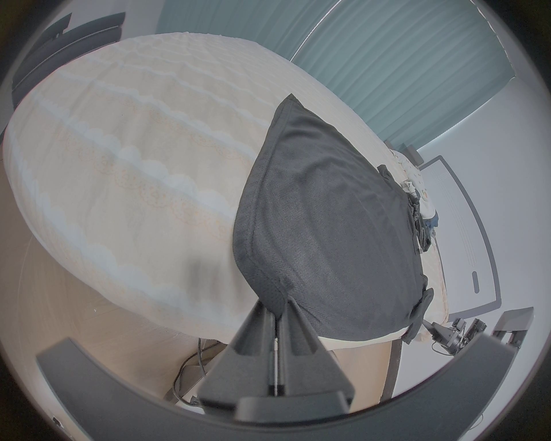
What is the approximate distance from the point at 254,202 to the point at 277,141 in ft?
0.365

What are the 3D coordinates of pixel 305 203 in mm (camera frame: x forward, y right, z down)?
(165, 33, -20)

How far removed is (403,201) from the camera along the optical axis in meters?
0.461

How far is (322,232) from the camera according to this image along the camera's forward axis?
163 millimetres

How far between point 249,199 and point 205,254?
6.0 cm

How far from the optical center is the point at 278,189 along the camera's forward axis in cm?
15.1

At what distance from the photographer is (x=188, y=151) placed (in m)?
0.119

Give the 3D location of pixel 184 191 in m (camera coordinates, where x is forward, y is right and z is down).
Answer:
(0.105, -0.071, -0.023)

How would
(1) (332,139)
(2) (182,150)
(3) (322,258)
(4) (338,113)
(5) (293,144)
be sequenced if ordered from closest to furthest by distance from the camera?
(2) (182,150), (3) (322,258), (5) (293,144), (1) (332,139), (4) (338,113)

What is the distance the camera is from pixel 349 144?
1.118 ft

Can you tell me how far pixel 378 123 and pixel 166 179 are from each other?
6.349 feet

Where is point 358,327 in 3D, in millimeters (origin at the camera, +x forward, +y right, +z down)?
(144, 102, 130)

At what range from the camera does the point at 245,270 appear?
103mm

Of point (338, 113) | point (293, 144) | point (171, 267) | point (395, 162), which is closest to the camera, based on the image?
point (171, 267)

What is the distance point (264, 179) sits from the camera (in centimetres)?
14.9

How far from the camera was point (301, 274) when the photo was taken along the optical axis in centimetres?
12.9

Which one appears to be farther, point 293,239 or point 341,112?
point 341,112

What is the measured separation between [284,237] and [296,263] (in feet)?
0.085

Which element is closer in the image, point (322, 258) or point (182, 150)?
point (182, 150)

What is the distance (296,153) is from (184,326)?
224 millimetres

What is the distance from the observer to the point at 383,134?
1326mm

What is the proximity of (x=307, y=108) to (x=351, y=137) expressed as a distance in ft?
0.700

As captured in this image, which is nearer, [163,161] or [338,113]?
[163,161]
